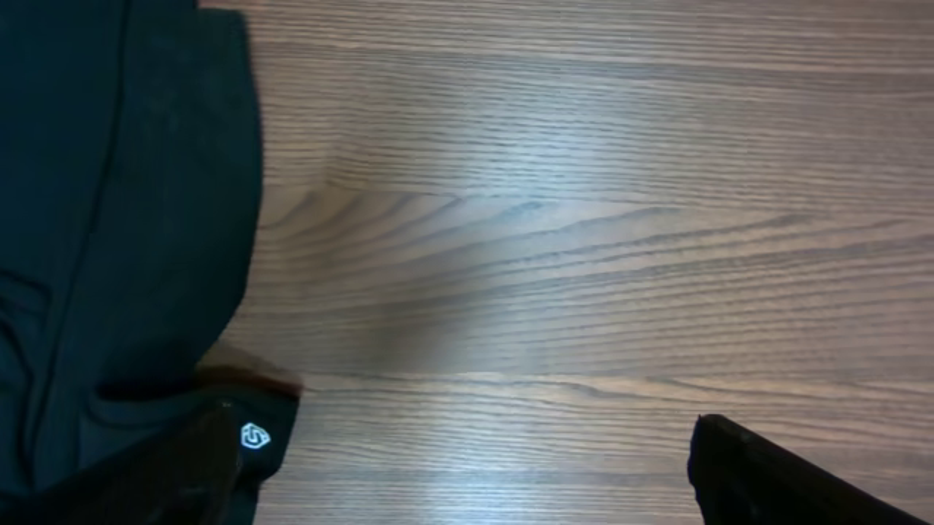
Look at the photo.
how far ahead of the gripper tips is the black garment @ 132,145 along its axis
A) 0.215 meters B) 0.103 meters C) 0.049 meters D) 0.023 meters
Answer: A
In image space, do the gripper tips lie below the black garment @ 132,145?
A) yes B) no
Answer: A
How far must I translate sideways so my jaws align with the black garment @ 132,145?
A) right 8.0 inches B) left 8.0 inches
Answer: B
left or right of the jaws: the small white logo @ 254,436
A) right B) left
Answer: B
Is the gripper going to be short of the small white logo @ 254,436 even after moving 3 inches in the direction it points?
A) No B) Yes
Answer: B
